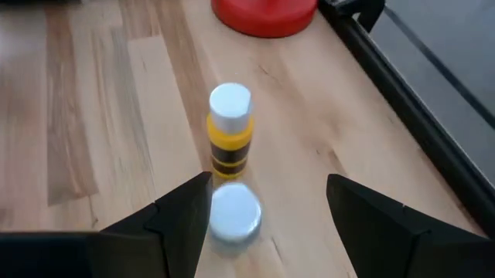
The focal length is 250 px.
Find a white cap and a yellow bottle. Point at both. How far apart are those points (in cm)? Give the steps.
White cap: pixel (230, 95), depth ≈ 15.7 cm
Yellow bottle: pixel (229, 119), depth ≈ 15.3 cm
Offset across the image ≈ 1.5 cm
Depth offset = 15.7 - 15.3 = 0.4 cm
Total distance = √(offset across the image² + depth offset²) = √(1.5² + 0.4²) = 1.6 cm
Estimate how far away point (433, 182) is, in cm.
25.0
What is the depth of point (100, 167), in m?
0.231
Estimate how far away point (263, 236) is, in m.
0.214
